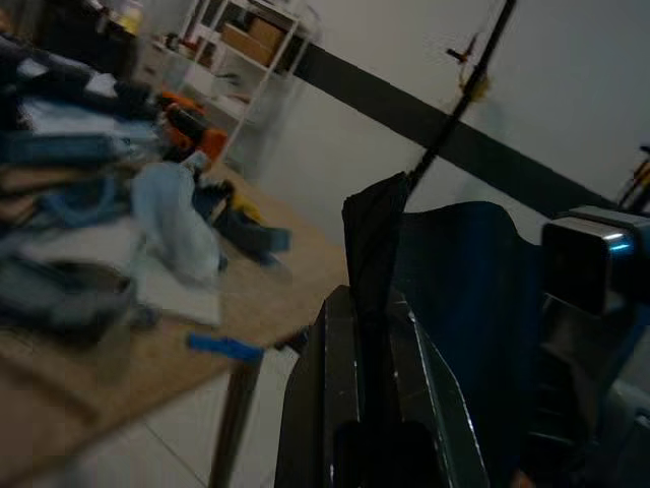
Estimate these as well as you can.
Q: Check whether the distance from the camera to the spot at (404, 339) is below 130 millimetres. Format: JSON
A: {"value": true}
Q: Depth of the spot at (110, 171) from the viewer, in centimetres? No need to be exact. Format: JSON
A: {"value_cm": 49}
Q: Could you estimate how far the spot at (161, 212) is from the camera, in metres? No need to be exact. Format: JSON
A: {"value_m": 0.44}
